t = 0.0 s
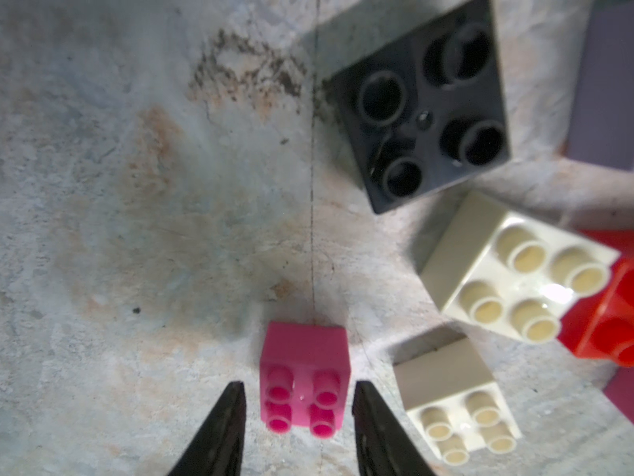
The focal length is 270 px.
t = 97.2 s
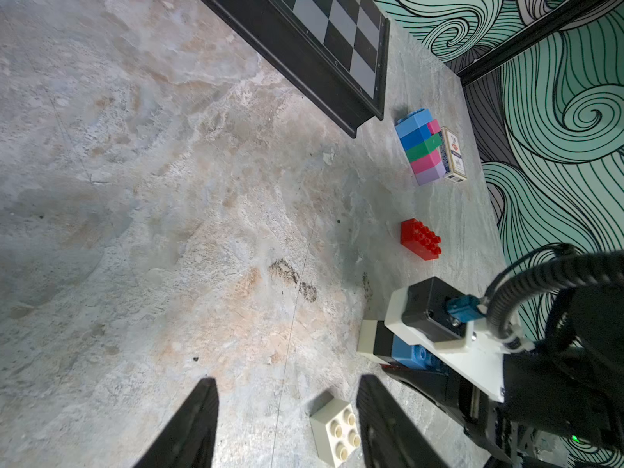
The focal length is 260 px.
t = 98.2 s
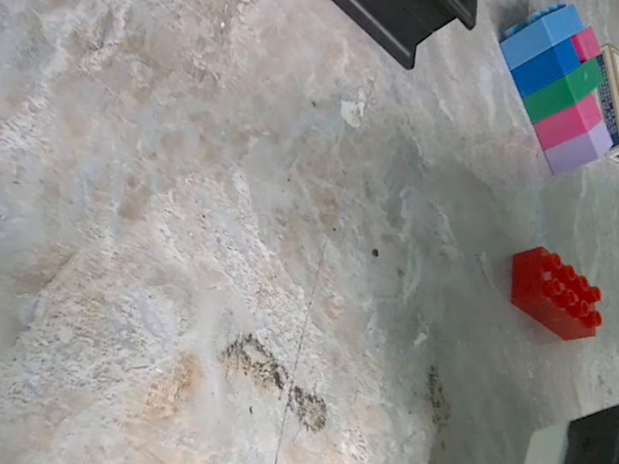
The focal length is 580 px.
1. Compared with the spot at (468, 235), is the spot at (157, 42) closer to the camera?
Yes.
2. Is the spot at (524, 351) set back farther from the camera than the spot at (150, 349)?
Yes.
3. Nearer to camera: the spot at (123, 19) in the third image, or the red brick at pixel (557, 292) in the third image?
The spot at (123, 19) in the third image.
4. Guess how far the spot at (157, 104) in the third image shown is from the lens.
Roughly 22.6 centimeters.
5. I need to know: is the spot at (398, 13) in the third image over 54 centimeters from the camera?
No.
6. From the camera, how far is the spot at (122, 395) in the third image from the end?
Roughly 12.7 centimeters.
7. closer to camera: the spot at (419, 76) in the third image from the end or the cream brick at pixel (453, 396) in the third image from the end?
The spot at (419, 76) in the third image from the end.
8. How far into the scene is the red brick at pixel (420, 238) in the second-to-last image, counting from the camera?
Roughly 36.3 centimeters.
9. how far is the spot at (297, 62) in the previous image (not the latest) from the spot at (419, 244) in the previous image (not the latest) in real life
Roughly 25.5 centimeters.
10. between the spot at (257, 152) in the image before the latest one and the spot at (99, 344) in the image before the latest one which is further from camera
The spot at (257, 152) in the image before the latest one.
